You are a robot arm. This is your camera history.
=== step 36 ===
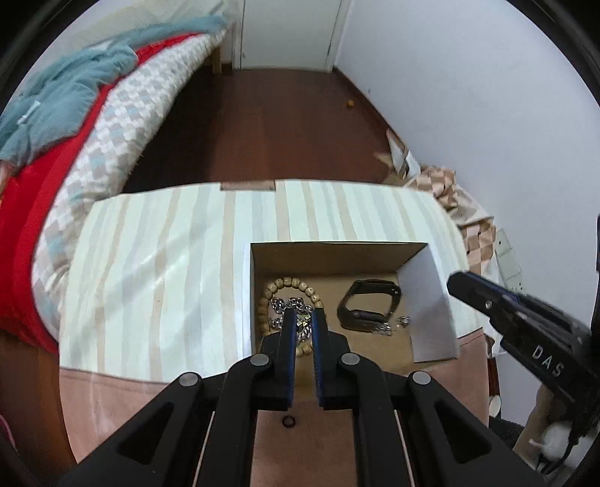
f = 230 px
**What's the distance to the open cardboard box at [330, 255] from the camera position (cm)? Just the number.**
20.3

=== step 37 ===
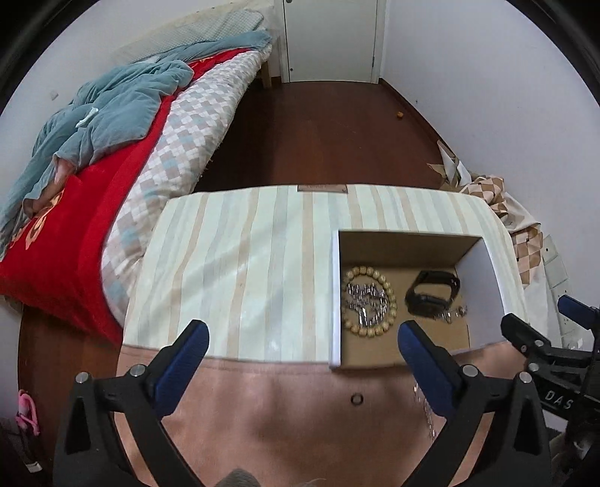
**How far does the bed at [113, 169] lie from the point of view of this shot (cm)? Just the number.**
31.9

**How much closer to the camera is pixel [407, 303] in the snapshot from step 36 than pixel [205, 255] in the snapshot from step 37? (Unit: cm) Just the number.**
3.6

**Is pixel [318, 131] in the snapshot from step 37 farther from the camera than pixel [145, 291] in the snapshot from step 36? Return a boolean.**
True

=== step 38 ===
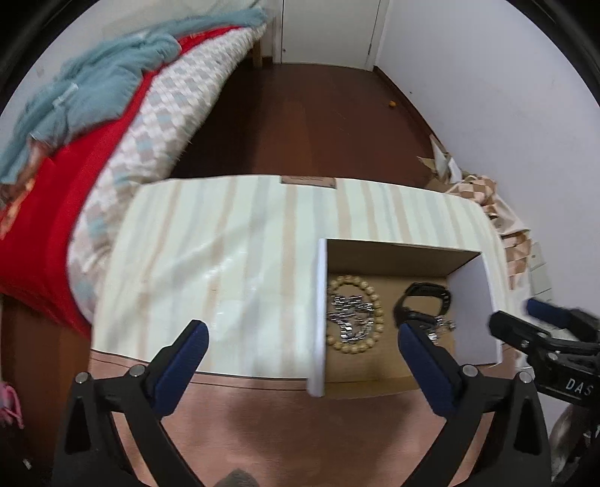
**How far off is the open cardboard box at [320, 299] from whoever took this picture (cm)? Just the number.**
15.5

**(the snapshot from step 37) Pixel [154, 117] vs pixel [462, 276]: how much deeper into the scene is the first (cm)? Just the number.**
18.3

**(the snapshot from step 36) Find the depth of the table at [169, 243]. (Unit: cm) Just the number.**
22.9

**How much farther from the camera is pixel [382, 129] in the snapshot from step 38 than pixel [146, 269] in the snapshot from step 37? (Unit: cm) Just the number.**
82.8

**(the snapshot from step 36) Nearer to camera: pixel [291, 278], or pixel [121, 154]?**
pixel [291, 278]

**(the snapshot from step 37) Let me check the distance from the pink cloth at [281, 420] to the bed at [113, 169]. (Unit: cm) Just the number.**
50.8

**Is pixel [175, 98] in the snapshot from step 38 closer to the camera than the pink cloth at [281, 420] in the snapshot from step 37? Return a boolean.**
False

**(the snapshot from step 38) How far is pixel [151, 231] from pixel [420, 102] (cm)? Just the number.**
157.0

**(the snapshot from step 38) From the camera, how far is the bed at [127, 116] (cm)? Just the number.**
30.0

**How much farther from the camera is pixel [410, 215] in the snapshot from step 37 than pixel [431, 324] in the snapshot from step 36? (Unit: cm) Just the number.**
10.2

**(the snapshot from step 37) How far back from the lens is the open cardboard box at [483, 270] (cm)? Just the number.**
19.2

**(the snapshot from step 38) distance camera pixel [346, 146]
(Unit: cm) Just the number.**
98.8

